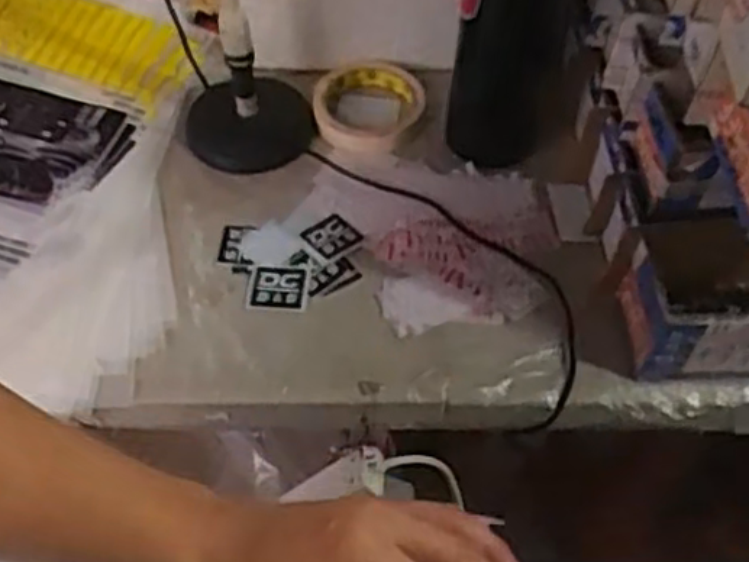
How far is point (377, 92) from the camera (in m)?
0.80
